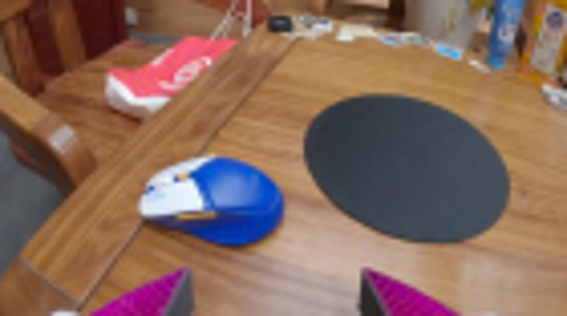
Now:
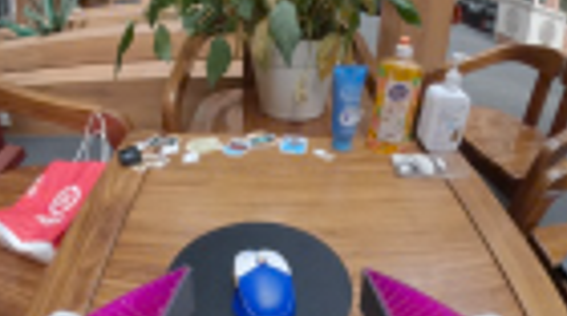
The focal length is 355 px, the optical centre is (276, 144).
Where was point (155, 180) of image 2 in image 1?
[306, 47]
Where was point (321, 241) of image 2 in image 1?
[479, 130]
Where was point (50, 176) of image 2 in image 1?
[180, 50]
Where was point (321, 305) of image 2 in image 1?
[478, 189]
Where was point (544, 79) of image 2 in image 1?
out of view
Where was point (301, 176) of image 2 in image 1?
[457, 76]
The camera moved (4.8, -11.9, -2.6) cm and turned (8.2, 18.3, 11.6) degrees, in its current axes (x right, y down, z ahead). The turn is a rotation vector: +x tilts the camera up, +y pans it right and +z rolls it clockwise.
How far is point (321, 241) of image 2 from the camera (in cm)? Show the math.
Same point in image 1: (479, 130)
Lens distortion: too large to triangulate
Depth by eye ≈ 45.2 cm
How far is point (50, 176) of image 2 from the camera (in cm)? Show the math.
Same point in image 1: (180, 50)
Lens distortion: too large to triangulate
Depth by eye ≈ 73.4 cm
